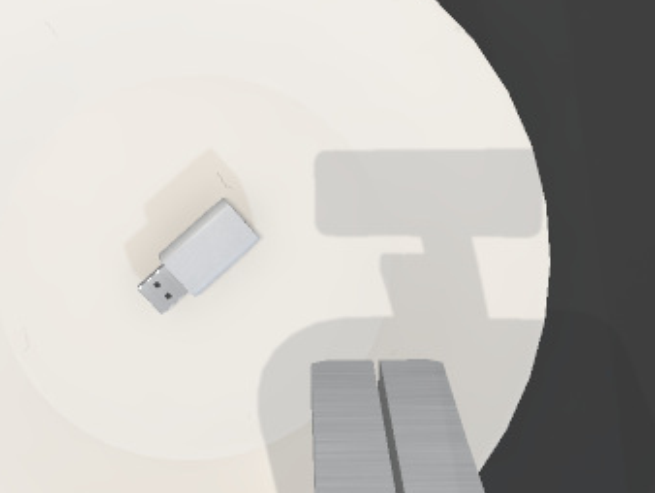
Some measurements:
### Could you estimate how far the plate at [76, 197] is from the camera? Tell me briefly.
Close to 26.9 cm.

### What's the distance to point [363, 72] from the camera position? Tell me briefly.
27.4 cm from the camera.

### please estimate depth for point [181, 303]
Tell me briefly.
Looks like 28.4 cm.

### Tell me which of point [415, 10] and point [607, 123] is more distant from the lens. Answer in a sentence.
The farther one is point [607, 123].

